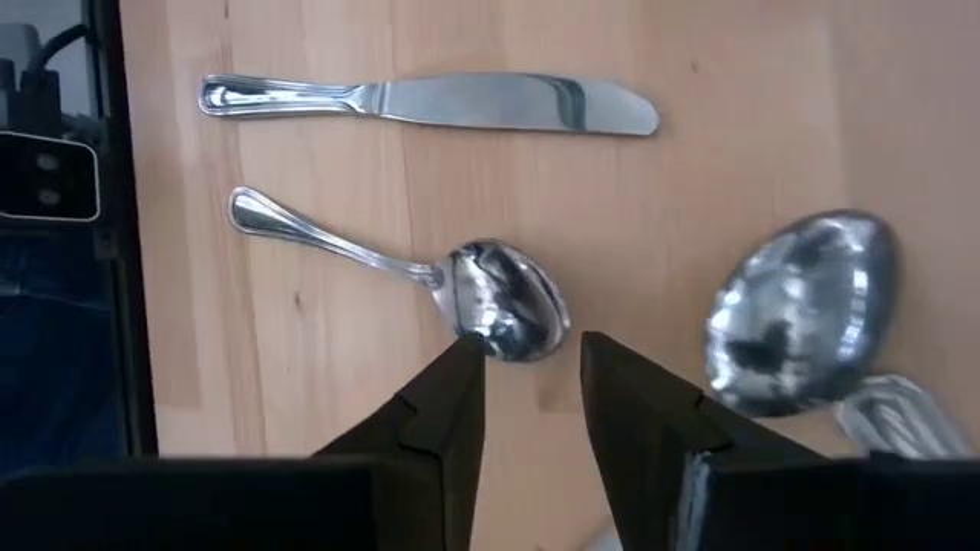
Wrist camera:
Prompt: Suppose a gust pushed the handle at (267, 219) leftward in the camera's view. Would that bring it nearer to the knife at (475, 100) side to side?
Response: no

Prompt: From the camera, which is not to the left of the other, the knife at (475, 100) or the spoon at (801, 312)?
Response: the spoon

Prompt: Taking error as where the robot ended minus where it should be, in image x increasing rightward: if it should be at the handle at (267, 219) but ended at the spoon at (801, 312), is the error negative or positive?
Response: positive

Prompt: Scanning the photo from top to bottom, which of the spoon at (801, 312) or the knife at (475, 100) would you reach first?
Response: the knife

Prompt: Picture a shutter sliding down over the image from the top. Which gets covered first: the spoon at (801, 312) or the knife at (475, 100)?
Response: the knife

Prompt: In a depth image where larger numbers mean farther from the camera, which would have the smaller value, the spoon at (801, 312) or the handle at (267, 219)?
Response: the spoon

